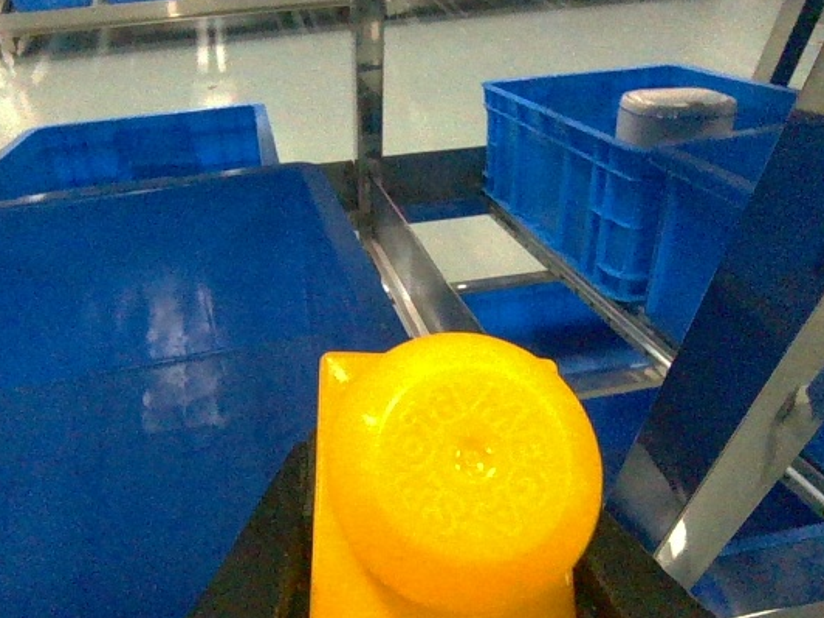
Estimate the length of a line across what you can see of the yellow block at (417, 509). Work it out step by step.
True size ≈ 3.1 cm
Edge pixels: (314, 504), (597, 519)
Size in the image = √((597 − 314)² + (519 − 504)²) = 283 px
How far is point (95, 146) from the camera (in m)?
0.89
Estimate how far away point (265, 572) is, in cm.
6.6
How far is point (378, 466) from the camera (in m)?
0.06
